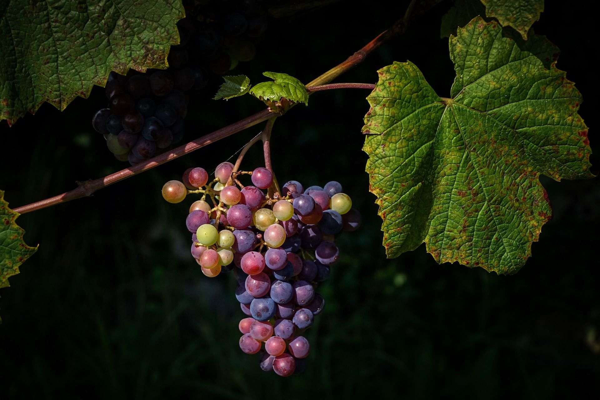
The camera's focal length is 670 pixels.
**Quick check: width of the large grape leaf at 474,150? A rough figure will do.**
6 inches.

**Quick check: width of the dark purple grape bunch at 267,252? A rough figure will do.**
6 inches.

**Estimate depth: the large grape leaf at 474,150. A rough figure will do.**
16 inches.

